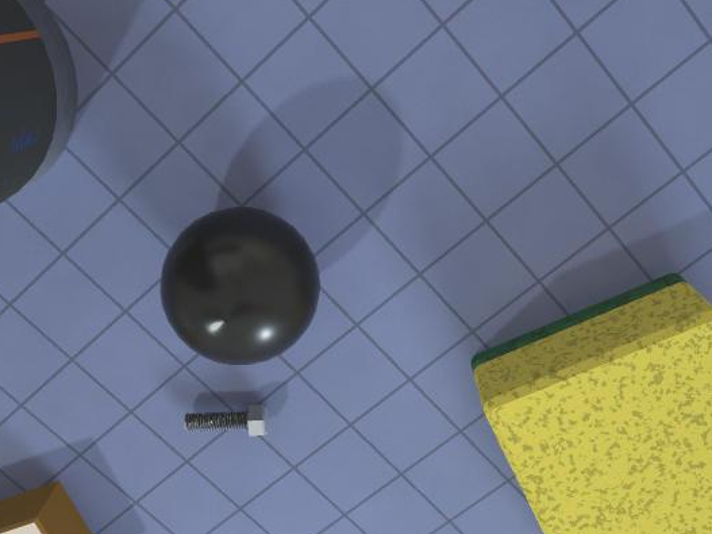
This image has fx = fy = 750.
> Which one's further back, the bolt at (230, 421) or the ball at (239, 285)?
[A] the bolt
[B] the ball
[A]
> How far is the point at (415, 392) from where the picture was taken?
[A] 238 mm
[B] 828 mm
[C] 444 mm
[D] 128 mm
[A]
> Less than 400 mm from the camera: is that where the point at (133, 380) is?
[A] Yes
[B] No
[A]
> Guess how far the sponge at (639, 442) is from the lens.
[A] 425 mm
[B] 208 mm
[B]
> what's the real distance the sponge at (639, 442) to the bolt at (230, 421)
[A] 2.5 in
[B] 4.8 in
[B]
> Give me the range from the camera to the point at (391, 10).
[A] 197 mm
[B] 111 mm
[A]
